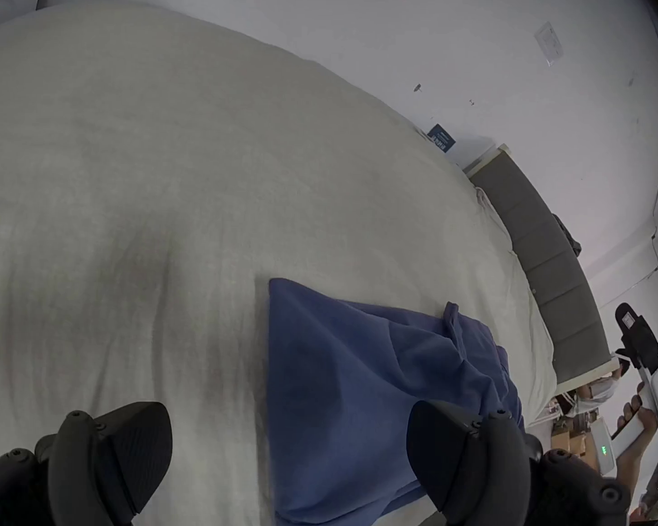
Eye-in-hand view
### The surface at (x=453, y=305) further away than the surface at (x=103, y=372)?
yes

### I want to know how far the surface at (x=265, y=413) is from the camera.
131 mm

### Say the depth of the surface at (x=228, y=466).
101 mm

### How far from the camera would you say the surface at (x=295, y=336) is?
163 mm

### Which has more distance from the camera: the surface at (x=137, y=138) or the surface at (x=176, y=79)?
the surface at (x=176, y=79)

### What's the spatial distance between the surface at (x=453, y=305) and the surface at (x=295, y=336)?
227 mm

